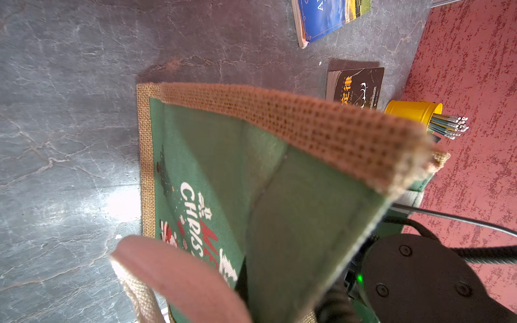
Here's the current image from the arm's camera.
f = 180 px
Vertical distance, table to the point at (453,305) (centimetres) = 25.9
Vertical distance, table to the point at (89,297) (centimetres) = 0.0
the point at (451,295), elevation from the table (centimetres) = 25.7
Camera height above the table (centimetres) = 25.3
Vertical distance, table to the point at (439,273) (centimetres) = 25.0
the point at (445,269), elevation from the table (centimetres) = 25.1
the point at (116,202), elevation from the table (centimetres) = 0.0
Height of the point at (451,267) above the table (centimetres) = 25.3
